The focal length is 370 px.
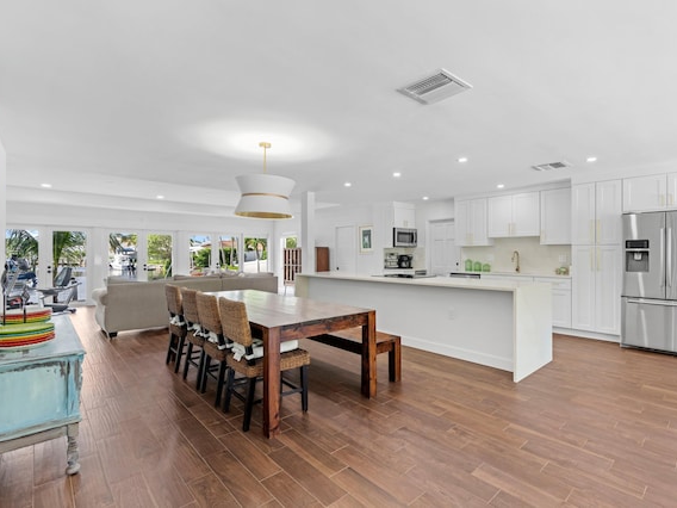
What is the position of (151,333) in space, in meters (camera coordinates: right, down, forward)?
(-2.84, 1.21, 5.77)

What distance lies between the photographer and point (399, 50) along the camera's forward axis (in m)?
2.05

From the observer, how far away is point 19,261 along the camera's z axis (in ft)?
8.41

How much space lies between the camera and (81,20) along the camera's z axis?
185 cm

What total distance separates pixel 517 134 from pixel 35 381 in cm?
399

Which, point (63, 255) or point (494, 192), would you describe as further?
point (63, 255)

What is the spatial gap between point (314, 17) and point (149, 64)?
1124mm

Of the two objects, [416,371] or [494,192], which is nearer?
[416,371]

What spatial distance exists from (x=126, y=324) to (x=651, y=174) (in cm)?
739

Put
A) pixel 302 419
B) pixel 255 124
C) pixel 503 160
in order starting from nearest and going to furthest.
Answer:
pixel 302 419 → pixel 255 124 → pixel 503 160

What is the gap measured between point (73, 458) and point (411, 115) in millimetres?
3200

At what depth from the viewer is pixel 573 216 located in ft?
17.3

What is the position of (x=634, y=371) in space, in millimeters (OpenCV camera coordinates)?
(3073, 1217, 3772)

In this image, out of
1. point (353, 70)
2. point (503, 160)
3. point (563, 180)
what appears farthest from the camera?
point (563, 180)

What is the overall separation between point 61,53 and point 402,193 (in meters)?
5.38

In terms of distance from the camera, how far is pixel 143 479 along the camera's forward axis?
2.05 m

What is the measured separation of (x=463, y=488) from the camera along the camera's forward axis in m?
1.93

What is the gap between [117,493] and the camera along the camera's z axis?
1.94 meters

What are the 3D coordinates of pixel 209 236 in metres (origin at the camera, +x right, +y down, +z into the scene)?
(-3.76, -0.50, 10.97)

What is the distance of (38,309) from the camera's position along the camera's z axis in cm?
280

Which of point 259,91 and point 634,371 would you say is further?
point 634,371

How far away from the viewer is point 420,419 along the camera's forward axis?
2708mm

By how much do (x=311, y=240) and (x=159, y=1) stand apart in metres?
4.77
